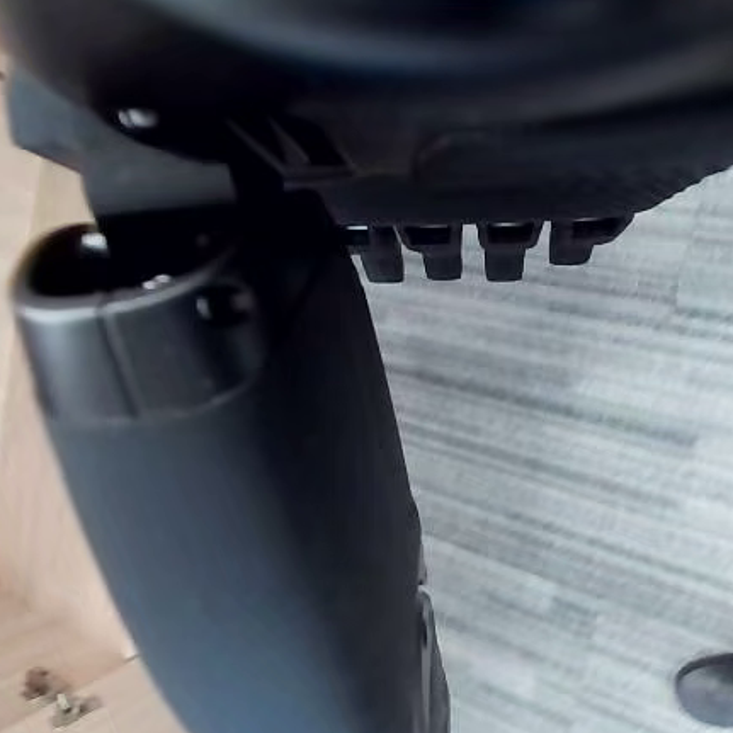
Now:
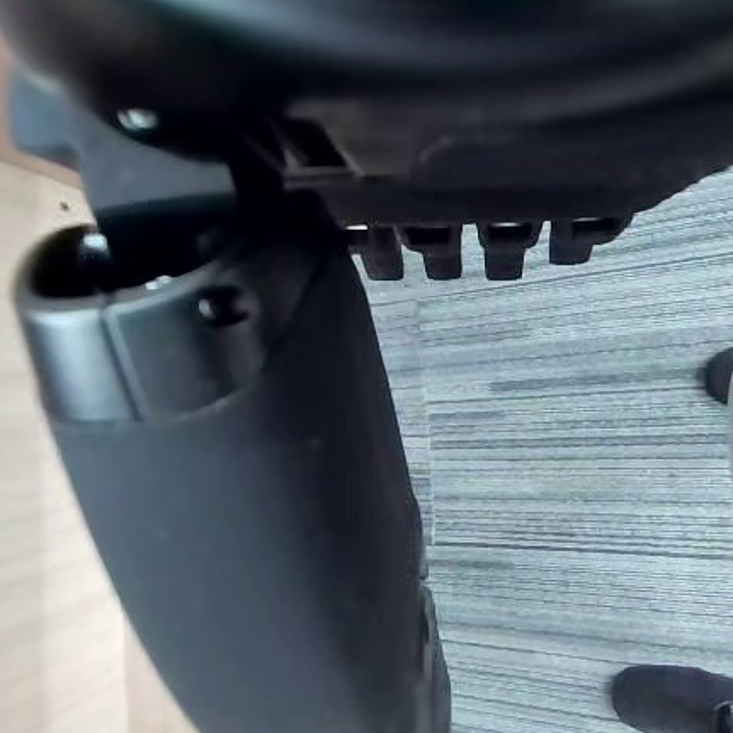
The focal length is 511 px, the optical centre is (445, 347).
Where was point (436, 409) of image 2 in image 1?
hidden
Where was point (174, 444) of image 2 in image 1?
on the gripper
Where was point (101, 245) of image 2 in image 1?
on the gripper
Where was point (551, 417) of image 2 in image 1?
hidden
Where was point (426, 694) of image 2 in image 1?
on the gripper
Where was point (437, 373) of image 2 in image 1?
hidden
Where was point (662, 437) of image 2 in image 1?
[456, 437]
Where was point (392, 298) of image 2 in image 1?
hidden
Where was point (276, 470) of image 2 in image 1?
on the gripper
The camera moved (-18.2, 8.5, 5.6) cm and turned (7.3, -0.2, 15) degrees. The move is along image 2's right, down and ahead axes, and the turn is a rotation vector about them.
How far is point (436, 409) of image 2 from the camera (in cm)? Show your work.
In image 1: hidden, so can't triangulate
Depth ≈ 66.1 cm
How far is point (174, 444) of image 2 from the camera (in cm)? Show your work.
In image 1: it moves with the camera, so can't triangulate
Depth ≈ 4.9 cm
